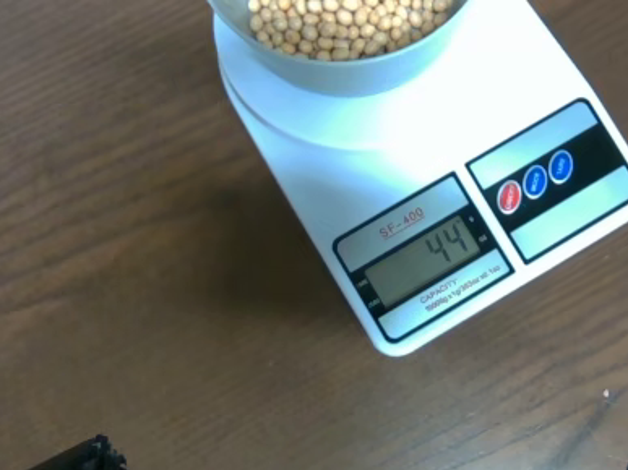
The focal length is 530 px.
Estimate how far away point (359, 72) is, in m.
0.199
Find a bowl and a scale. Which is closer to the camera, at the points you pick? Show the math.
Bowl: at (370, 75), depth ≈ 20.4 cm
Scale: at (458, 177), depth ≈ 24.6 cm
Compare the depths: 20.4 < 24.6
Closer: bowl
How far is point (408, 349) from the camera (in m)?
0.241
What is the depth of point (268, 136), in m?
0.251
